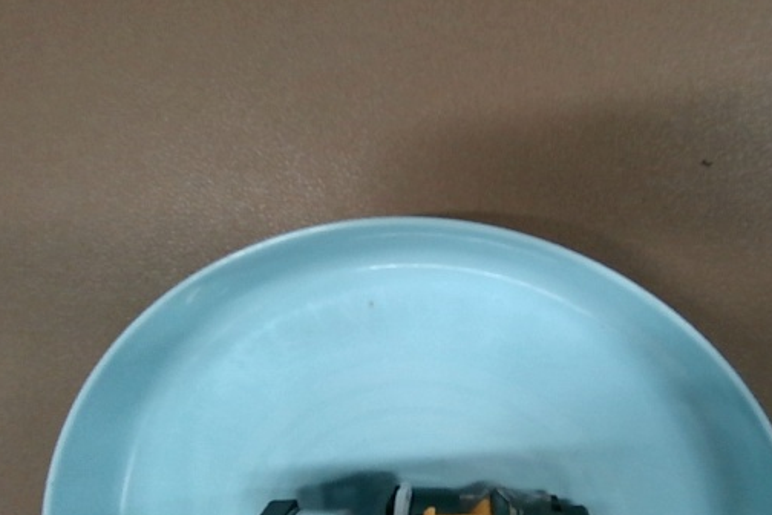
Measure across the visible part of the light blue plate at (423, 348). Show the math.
Actual size ≈ 15.8 cm
Edges: (72, 411), (766, 420)
Size in the image = sqrt((766 - 72)^2 + (420 - 411)^2) = 694 px
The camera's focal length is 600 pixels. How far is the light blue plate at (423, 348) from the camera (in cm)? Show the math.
Depth = focal length * actual size / size in the image = 600 * 15.8 / 694 = 13.7 cm
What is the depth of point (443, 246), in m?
0.131
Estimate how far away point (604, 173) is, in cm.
13.7
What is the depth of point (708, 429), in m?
0.139
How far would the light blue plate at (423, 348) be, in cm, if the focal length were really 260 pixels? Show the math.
Depth = focal length * actual size / size in the image = 260 * 15.8 / 694 = 5.9 cm
